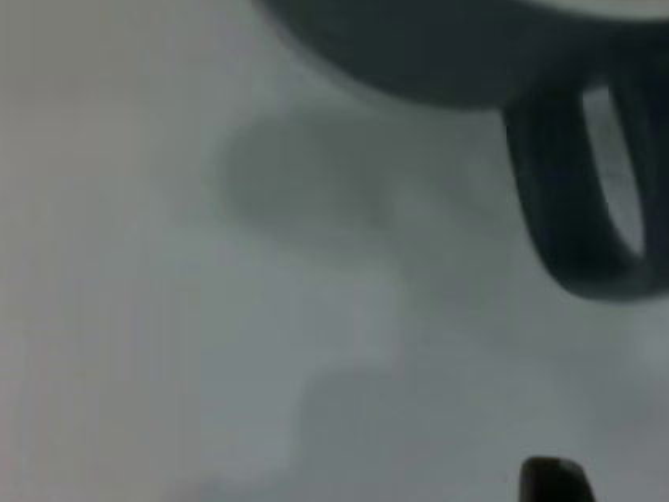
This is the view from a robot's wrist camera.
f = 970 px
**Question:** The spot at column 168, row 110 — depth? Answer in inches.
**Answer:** The spot at column 168, row 110 has a depth from the camera of 7.7 in.

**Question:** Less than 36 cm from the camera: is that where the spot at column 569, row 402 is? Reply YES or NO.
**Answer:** YES

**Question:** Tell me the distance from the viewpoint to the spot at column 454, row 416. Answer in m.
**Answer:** The camera is separated from the spot at column 454, row 416 by 0.206 m.

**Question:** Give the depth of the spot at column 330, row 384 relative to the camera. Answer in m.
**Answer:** The distance from the camera to the spot at column 330, row 384 is 0.202 m.

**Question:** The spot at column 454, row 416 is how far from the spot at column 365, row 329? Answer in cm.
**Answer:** Going straight from the spot at column 365, row 329 to the spot at column 454, row 416 covers 2.7 cm.

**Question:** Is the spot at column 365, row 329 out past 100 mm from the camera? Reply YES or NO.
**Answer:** YES

